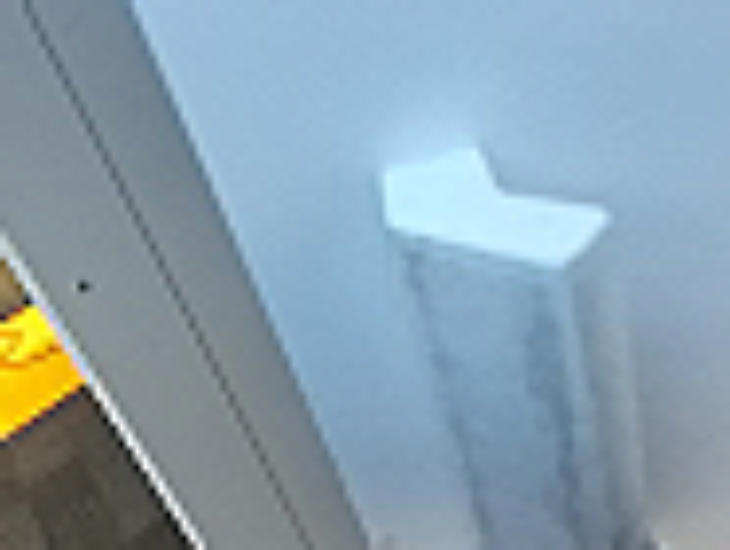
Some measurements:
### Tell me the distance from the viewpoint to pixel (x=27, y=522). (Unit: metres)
1.506 metres

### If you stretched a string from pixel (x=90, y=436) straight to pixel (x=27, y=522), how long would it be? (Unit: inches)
10.0 inches

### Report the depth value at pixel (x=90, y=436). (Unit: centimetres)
169.1 centimetres

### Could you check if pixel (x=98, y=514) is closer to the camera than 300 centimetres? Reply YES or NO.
YES

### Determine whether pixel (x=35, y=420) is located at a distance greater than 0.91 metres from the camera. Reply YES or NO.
YES

